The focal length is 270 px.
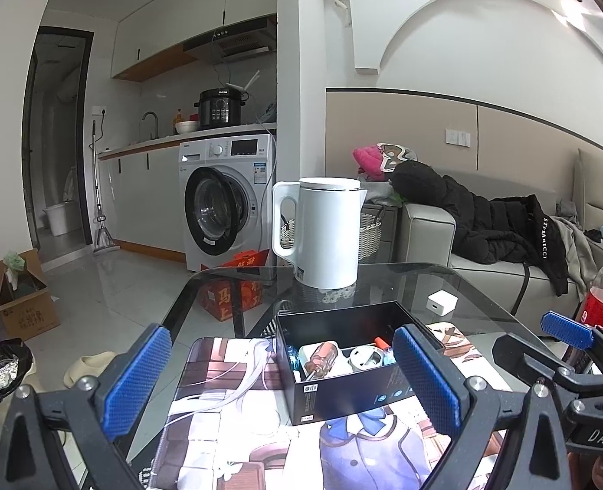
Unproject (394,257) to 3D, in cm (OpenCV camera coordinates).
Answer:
(49.9, 6.3, 136.0)

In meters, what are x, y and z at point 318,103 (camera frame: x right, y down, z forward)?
(0.116, -0.857, 1.457)

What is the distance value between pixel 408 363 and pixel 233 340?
1.083 feet

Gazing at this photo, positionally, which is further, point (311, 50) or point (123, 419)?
point (311, 50)

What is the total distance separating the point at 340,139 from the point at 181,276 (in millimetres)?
1379

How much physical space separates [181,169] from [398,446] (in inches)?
63.28

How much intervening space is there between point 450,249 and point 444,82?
1.227 meters

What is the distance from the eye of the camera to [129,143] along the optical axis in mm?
2110

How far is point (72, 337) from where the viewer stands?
84.8cm

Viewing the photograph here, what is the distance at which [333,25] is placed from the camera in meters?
1.429

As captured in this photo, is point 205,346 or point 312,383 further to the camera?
point 205,346

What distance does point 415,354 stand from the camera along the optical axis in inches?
3.52

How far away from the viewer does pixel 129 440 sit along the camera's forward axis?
0.184 meters

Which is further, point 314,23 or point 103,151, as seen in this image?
point 103,151

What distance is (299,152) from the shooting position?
124.4cm

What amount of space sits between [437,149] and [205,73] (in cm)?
189.7

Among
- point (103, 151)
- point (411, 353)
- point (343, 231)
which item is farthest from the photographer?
point (103, 151)

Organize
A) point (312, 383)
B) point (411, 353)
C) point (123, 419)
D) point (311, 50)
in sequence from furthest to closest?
point (311, 50), point (312, 383), point (411, 353), point (123, 419)

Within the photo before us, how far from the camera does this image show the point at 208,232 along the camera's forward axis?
143.3 cm

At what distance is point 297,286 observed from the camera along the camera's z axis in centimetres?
57.5

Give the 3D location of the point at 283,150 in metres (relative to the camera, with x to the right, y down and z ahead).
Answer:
(-0.082, -0.465, 1.259)

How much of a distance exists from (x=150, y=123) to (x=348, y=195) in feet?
8.111

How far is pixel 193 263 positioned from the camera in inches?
61.78
